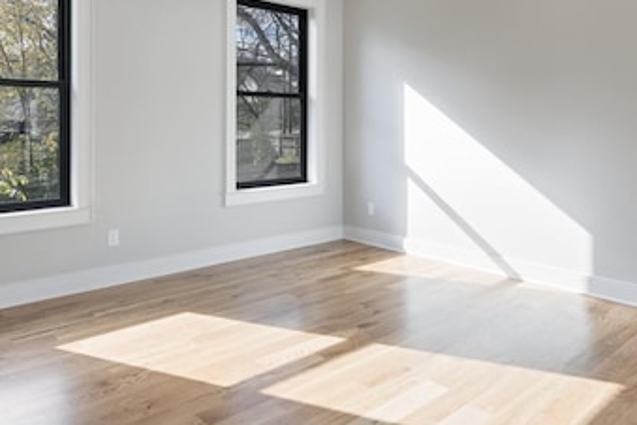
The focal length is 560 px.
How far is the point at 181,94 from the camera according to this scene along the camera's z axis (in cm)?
453

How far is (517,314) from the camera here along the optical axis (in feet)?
11.2

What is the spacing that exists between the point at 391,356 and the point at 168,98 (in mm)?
2718

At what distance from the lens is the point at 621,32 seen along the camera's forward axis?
3313 mm

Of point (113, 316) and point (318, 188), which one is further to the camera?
point (318, 188)

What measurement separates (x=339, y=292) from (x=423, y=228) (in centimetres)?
128

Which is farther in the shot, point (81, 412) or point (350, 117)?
point (350, 117)

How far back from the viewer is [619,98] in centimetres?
338

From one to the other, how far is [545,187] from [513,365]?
163 cm

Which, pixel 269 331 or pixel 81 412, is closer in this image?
pixel 81 412

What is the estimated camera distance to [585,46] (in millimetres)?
3519

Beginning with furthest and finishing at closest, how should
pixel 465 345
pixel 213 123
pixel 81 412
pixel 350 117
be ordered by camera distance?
pixel 350 117
pixel 213 123
pixel 465 345
pixel 81 412

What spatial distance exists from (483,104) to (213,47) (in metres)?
2.27

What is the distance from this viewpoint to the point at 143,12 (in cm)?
426

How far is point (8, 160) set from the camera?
3.96 m

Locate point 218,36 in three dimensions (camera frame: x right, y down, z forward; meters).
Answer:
(-0.82, -1.48, 4.68)

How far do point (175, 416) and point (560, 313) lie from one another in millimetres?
2298

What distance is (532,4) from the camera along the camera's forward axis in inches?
150

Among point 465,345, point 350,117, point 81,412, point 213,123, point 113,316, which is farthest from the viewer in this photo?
point 350,117

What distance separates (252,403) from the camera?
8.32ft

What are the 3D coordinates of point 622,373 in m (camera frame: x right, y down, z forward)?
(1.45, 0.76, 2.58)

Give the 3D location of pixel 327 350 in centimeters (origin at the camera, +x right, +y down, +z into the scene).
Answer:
(7, 71, 303)

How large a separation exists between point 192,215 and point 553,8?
3218 millimetres
